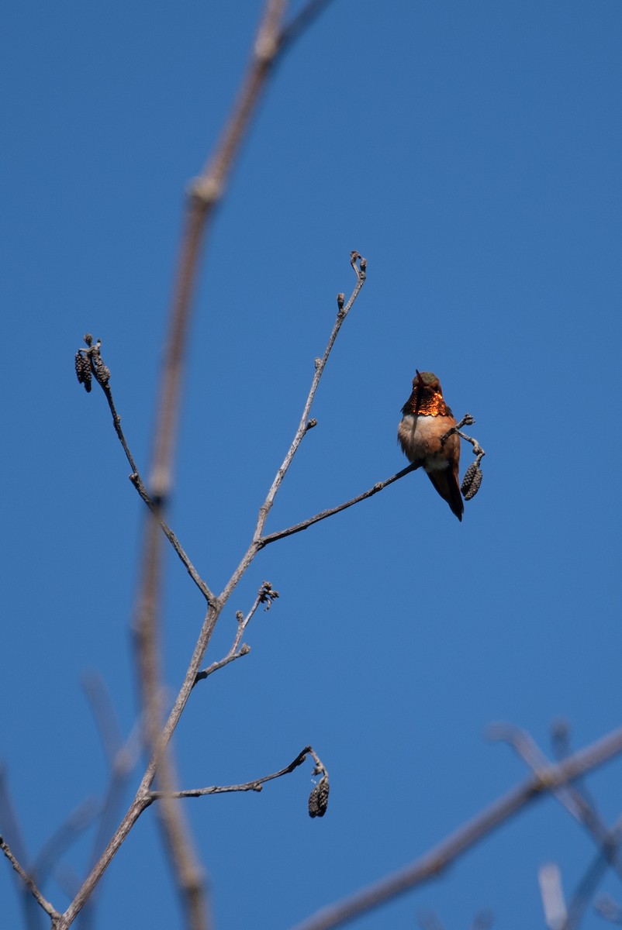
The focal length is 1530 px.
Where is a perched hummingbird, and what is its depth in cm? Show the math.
Pixel: (430, 434)
Edge pixels: (416, 373), (459, 518)
Size in pixels = √((459 - 416)² + (518 - 373)²) = 151 px
Real size ≈ 6.8 cm
Depth = focal length × real size / size in pixels = 1530 × 6.8 / 151 = 68.9 cm
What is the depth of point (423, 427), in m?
0.679
